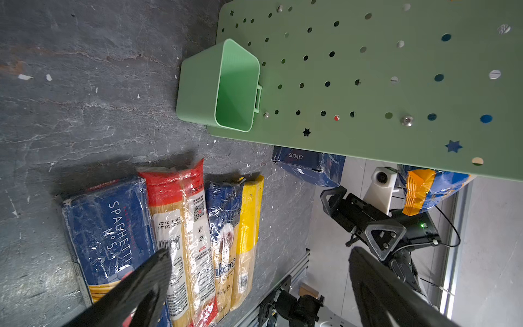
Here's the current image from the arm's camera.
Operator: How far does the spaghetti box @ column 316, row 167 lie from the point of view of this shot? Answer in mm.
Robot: 221mm.
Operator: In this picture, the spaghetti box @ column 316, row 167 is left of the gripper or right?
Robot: Right.
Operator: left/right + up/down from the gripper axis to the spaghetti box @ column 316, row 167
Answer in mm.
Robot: Right: 69mm, down: 24mm.
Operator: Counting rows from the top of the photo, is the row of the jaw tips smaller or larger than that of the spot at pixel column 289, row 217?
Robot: Larger.
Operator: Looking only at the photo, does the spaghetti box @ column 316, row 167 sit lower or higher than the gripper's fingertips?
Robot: Higher.
